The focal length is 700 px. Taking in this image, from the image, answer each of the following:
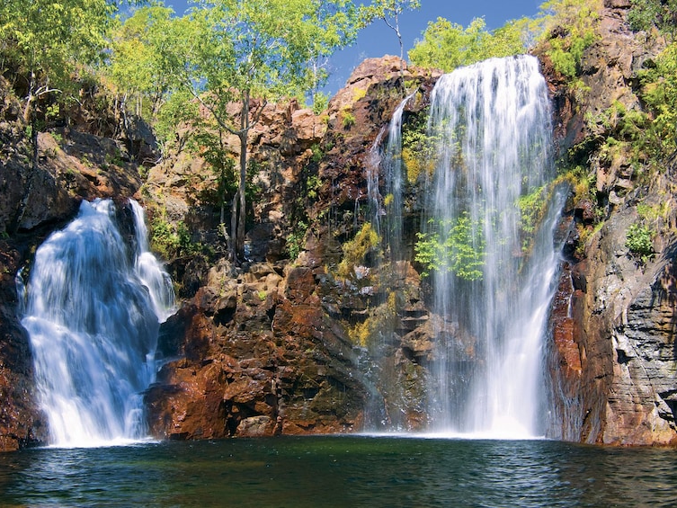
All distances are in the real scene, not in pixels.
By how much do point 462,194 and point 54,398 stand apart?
50.6ft

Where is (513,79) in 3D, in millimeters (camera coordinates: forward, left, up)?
(26413, -6503, 6484)

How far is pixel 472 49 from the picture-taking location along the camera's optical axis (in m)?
43.7

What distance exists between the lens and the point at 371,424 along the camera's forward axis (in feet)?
78.4

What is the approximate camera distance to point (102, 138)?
3264 cm

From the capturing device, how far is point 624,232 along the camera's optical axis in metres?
19.3

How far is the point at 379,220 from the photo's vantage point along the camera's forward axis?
2690cm

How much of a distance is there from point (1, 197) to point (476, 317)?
55.5ft

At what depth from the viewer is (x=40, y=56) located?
80.1ft

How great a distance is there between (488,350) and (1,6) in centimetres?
2038

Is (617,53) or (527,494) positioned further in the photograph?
(617,53)

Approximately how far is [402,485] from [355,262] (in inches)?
584

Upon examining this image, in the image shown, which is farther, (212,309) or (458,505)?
(212,309)

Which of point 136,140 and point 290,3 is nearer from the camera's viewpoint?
point 290,3

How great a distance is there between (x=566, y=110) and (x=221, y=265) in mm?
14177

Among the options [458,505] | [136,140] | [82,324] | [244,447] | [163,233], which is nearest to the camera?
[458,505]

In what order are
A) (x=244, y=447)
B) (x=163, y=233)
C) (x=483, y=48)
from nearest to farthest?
(x=244, y=447)
(x=163, y=233)
(x=483, y=48)

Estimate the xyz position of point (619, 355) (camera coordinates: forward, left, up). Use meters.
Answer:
(17.74, -6.96, -2.52)

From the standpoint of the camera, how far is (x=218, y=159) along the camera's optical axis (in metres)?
30.8

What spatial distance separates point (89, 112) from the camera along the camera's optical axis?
32763 mm

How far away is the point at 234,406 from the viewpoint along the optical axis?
22631mm

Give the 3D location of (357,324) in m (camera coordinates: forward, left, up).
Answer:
(25.26, -0.67, -2.52)

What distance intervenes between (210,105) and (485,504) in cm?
2593
